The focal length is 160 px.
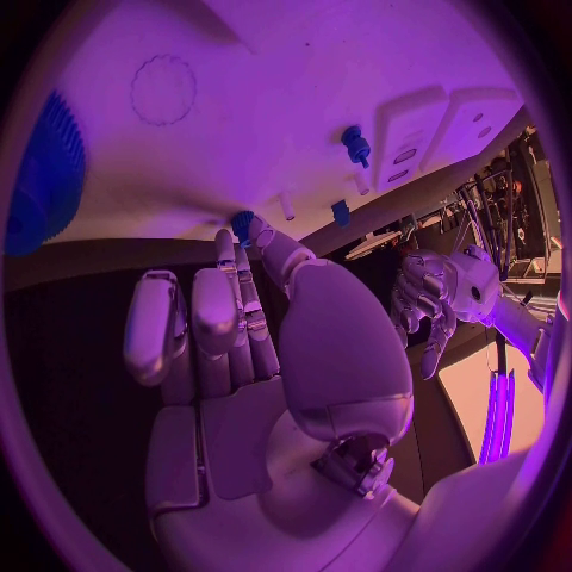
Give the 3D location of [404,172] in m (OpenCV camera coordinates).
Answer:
(0.132, -0.098, 0.126)

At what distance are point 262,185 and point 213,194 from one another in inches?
1.34

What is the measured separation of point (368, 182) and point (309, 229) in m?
0.11

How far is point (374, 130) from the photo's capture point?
0.256ft

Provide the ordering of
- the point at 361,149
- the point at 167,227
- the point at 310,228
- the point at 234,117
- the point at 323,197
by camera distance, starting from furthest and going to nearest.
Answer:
the point at 310,228 > the point at 323,197 > the point at 167,227 > the point at 361,149 > the point at 234,117

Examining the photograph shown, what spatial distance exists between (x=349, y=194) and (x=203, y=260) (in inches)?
7.76

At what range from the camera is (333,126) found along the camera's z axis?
7.2 cm

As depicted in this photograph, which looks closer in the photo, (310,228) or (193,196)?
(193,196)

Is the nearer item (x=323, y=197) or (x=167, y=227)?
(x=167, y=227)

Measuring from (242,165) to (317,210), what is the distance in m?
0.12

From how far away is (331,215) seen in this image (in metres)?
0.21

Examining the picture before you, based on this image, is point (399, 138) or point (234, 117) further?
point (399, 138)

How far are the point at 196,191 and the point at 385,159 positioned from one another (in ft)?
0.47

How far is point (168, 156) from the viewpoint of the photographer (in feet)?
0.17

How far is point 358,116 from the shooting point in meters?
0.07

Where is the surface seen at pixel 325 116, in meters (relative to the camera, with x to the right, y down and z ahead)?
(0.023, -0.071, 0.064)

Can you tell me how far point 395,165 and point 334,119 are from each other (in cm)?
8.8

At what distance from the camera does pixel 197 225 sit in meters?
0.11

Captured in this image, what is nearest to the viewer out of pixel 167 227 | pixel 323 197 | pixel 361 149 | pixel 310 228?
pixel 361 149

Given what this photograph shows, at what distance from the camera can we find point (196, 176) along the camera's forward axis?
0.235 feet

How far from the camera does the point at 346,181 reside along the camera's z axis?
0.452ft

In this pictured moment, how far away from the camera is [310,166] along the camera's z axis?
0.10 metres

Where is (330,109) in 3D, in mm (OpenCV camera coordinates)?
(25, -71, 60)
